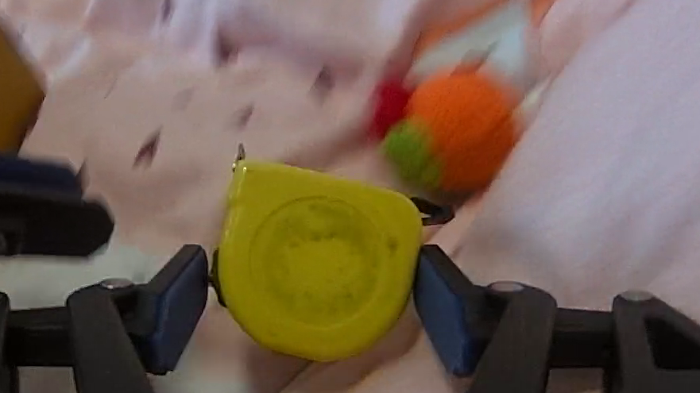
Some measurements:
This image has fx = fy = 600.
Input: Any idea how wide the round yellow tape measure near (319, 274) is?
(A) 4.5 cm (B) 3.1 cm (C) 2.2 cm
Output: A
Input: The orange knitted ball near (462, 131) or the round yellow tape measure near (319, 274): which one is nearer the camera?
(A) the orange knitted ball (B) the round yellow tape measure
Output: B
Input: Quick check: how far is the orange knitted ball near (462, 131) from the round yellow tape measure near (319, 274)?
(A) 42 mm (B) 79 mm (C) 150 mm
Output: B
